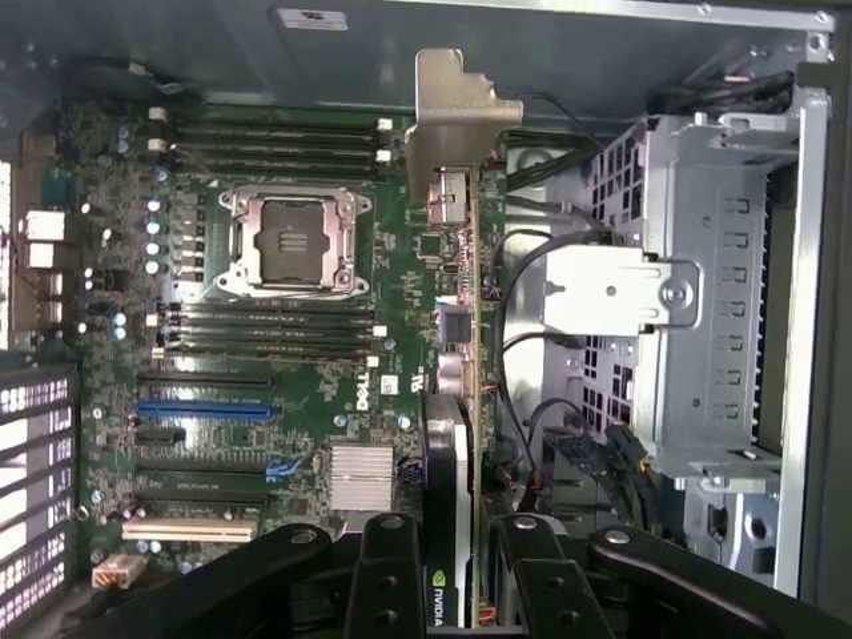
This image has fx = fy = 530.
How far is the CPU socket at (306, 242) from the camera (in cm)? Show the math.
Physical size ~ 8.3 cm
Endpoints: (231, 239), (355, 244)
Apparent size = sqrt((355 - 231)**2 + (244 - 239)**2) = 124 px
Depth = focal length * physical size / apparent size = 530 * 8.3 / 124 = 35.5 cm
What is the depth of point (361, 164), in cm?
35.4
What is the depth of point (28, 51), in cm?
28.2
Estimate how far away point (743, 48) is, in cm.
24.3
